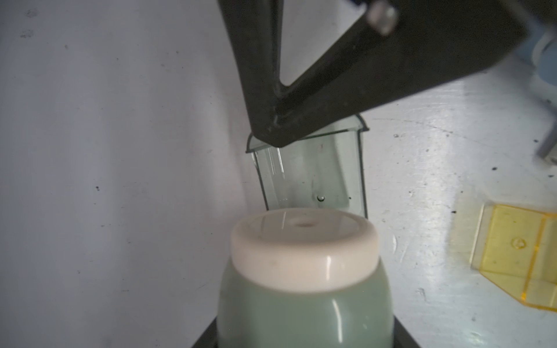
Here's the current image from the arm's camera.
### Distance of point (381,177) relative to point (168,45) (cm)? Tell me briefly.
approx 15.9 cm

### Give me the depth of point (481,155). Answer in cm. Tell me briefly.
Approximately 11.6 cm.

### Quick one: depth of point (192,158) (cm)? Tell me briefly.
The depth is 13.4 cm.

